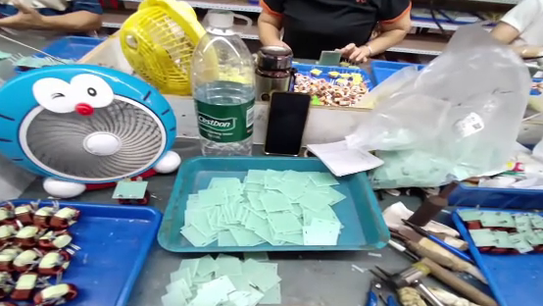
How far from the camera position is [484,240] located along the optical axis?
17.96 inches

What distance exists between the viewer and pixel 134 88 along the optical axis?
18.16 inches

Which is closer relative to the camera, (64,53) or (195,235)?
(195,235)

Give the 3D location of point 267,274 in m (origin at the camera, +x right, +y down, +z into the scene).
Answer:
(-0.005, 0.229, 0.408)

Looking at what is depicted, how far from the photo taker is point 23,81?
391 millimetres

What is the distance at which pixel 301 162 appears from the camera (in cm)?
59.9

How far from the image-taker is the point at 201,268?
1.320 ft

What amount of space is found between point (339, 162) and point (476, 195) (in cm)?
25.5

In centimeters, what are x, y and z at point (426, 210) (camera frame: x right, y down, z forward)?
(24.9, 12.3, 48.4)

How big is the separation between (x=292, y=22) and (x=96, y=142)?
38.90 inches

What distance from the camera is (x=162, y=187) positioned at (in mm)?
554

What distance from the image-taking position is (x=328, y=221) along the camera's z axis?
48.1 cm

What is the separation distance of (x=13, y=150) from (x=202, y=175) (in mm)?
275

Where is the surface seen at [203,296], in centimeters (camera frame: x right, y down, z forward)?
(-8.7, 24.5, 36.4)

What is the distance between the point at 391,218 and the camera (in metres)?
0.51

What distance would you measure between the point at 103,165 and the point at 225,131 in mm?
205

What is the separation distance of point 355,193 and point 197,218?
279 mm

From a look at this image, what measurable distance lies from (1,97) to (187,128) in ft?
1.06

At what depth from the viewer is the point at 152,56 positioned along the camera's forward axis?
660 mm

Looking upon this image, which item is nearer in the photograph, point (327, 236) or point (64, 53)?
point (327, 236)
